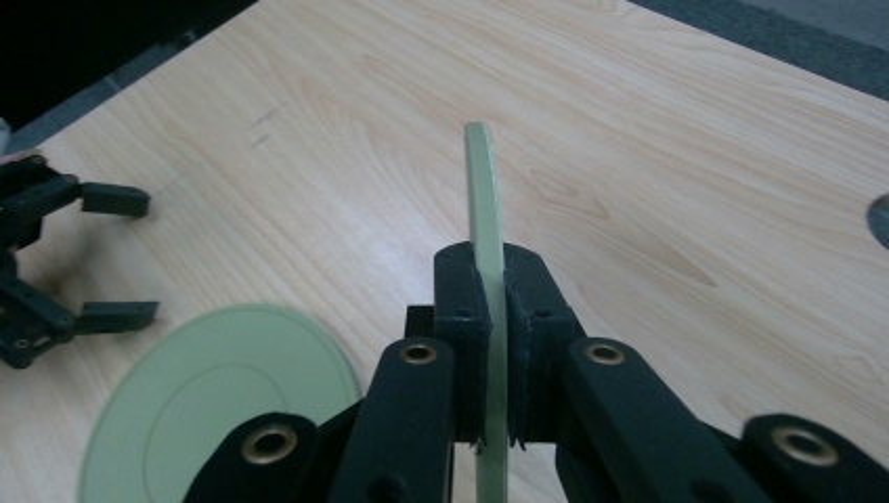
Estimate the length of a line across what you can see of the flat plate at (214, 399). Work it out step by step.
Real size ≈ 14.8 cm
Edge pixels: (81, 469), (325, 333)
Apparent size = √((325 − 81)² + (469 − 333)²) = 279 px
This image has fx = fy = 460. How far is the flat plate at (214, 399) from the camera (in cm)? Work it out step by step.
Distance = focal length × real size ÷ apparent size = 460 × 14.8 ÷ 279 = 24.4 cm
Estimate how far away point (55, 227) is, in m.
0.351
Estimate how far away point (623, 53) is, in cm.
35.5
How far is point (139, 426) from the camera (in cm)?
25.5
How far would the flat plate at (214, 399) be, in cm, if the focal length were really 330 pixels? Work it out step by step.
Distance = focal length × real size ÷ apparent size = 330 × 14.8 ÷ 279 = 17.5 cm
